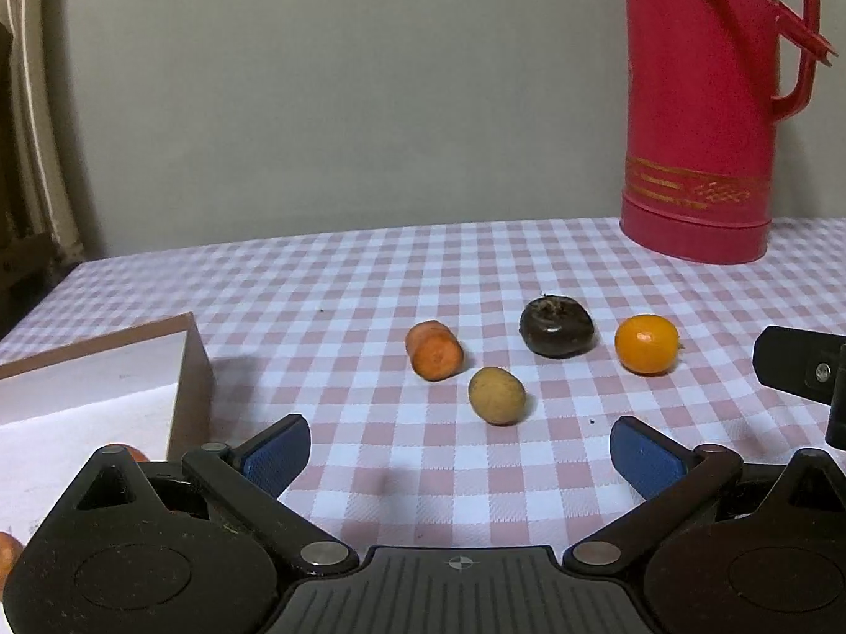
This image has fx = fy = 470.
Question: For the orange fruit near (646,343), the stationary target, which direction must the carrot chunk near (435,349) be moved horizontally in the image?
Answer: right

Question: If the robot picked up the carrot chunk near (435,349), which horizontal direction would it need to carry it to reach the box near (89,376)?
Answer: left

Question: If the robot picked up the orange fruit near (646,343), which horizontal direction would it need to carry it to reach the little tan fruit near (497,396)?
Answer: left

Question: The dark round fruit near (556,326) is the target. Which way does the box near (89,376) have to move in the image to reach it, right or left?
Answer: right

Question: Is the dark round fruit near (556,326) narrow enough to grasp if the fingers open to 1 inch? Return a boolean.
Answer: false

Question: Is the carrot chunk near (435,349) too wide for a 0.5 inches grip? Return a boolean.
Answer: true

